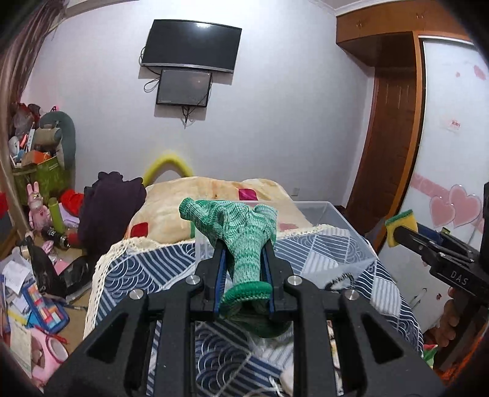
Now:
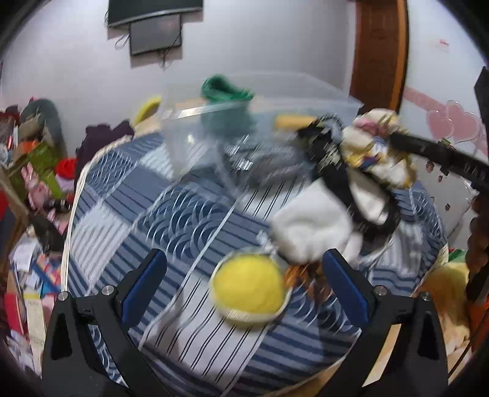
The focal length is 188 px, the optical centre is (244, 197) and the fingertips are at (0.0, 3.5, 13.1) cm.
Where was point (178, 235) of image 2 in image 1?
[205, 371]
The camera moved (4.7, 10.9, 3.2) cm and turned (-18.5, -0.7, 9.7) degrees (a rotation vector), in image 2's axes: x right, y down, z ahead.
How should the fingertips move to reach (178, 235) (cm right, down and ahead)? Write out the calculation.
Same point in image 1: (205, 371)
Lens distortion: significant, but it mostly cancels in the depth
Without the rotation = (205, 371) rotated by (18.5, 0.7, -9.7) degrees = (234, 285)
Shift in x = 234 − 178 = 56 px
Pixels from centre = 234 − 244 = -10 px
Depth = (focal length × move right − pixels from centre × move ahead) / shift = (188 × 4.7 − (-10) × 3.2) / 56 = (883.6 − (-32)) / 56 = 915.6 / 56 = 16.4 cm
Right of the camera ≈ -6.1 cm
Down from the camera ≈ 3.5 cm
Offset = (right, down, depth) − fingertips = (-6.1, 3.5, 16.4) − (0.0, 3.5, 13.1) = (-6.1, 0.0, 3.3) cm
Between the fingers? no
